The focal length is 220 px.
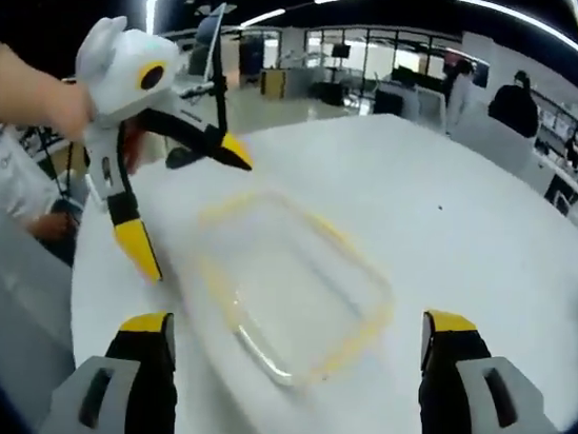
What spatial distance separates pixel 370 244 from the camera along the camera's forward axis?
276 mm

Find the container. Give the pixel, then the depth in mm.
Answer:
(293, 282), 234 mm

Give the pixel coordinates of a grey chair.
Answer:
(10, 309)

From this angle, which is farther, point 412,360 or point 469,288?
point 469,288

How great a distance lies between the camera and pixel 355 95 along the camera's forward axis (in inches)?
171.22

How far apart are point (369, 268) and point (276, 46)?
6.136m

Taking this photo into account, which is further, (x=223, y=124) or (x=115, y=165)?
(x=223, y=124)

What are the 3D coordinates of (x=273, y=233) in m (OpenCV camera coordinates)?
(-0.021, 0.022, 0.293)

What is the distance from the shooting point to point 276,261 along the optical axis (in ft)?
0.842

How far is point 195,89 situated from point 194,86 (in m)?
0.013

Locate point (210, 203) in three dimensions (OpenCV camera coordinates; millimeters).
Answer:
(-126, -20, 340)

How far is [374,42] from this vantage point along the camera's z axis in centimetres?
362.2

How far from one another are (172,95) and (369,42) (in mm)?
5535

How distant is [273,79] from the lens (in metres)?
4.126

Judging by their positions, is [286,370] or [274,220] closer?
[286,370]

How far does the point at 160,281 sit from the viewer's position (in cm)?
22.5

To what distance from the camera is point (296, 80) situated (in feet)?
13.672

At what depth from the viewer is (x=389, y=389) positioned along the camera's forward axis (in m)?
0.138

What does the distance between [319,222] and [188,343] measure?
0.225 meters
